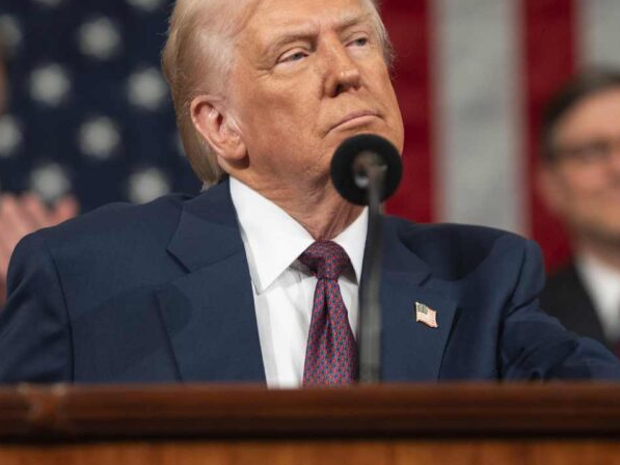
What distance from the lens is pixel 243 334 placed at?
414 cm

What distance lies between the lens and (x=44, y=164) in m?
8.67

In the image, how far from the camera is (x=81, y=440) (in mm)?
2957

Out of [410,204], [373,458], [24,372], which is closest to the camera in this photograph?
[373,458]

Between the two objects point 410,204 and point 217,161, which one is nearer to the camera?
point 217,161

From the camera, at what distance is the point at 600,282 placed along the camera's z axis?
8412 mm

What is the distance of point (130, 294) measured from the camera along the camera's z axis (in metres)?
4.21

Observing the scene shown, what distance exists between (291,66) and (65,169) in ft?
13.6

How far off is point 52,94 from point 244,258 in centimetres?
432

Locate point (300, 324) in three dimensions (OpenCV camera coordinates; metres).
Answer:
(-0.01, 0.13, 4.34)

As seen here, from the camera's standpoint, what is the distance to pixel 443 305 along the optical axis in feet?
14.3

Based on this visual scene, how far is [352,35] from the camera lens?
184 inches

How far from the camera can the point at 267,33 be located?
15.2ft

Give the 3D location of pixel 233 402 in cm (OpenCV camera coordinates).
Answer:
(-7, 16, 287)

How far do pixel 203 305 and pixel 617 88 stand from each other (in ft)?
14.8

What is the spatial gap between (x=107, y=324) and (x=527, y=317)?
0.60 meters

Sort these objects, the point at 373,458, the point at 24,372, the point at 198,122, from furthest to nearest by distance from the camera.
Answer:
the point at 198,122, the point at 24,372, the point at 373,458

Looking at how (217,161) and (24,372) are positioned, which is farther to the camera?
(217,161)

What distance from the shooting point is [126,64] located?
8722 millimetres

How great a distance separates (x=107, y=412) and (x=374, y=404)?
254mm

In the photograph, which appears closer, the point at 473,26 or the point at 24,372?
the point at 24,372

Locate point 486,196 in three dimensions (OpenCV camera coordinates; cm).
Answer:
(51, -10, 890)

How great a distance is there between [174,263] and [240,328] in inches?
9.1
